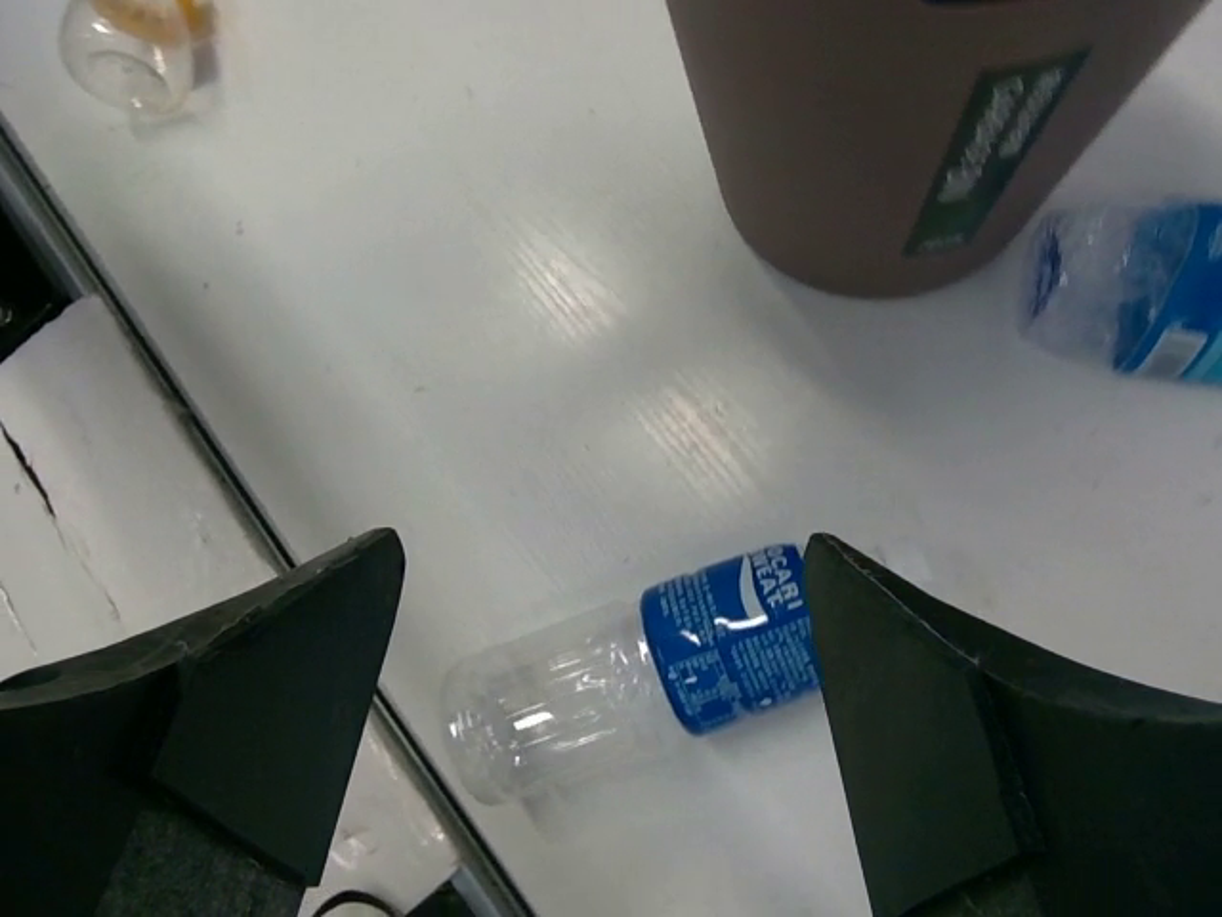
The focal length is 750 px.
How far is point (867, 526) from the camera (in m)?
0.34
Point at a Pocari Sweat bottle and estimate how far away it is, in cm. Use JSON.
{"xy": [587, 696], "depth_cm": 35.5}
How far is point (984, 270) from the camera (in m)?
0.35
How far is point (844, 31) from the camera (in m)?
0.18
